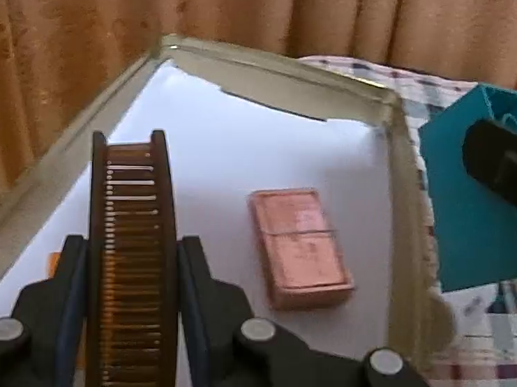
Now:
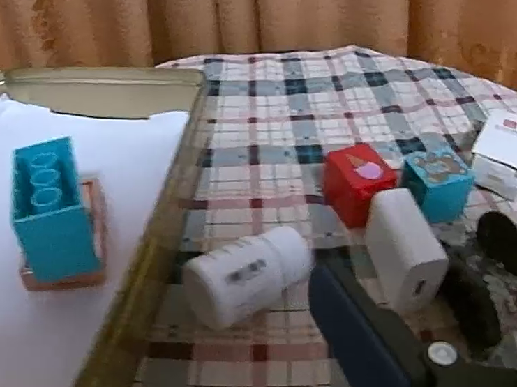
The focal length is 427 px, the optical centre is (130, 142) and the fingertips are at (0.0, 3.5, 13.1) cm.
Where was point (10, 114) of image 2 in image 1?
[174, 84]
